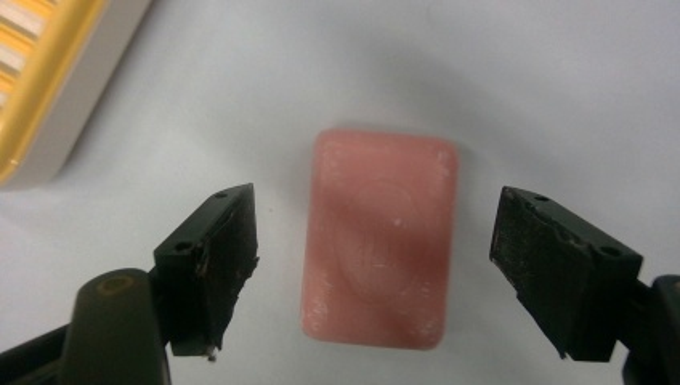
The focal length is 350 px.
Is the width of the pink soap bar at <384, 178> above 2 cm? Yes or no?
Yes
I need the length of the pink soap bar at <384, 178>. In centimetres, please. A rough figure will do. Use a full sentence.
The real-world length of the pink soap bar at <384, 178> comes to approximately 7 cm.
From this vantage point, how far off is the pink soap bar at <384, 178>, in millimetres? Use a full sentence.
The depth of the pink soap bar at <384, 178> is 120 mm.
